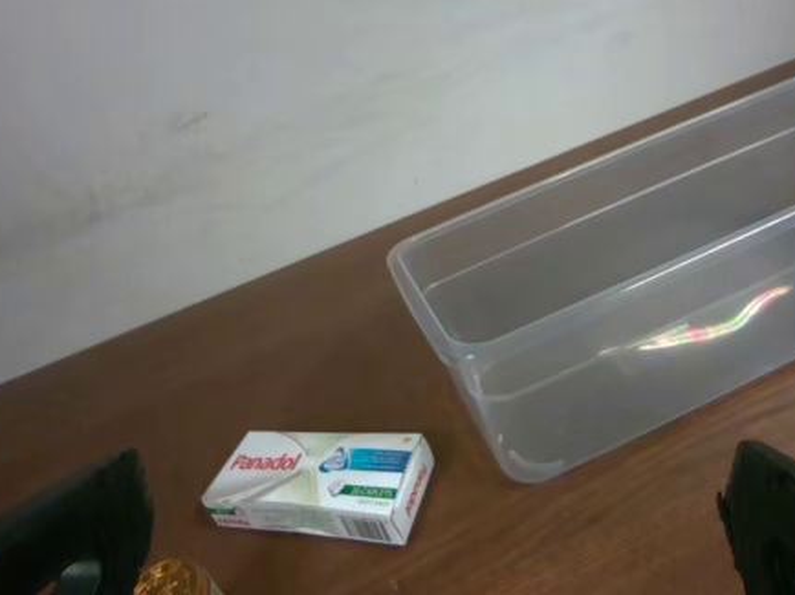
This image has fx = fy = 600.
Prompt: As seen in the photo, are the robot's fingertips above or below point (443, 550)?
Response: above

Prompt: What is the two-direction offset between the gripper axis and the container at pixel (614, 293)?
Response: right: 73 millimeters, then down: 51 millimeters

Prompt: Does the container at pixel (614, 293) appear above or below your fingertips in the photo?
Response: above

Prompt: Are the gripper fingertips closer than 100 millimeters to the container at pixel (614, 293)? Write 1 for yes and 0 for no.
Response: 0

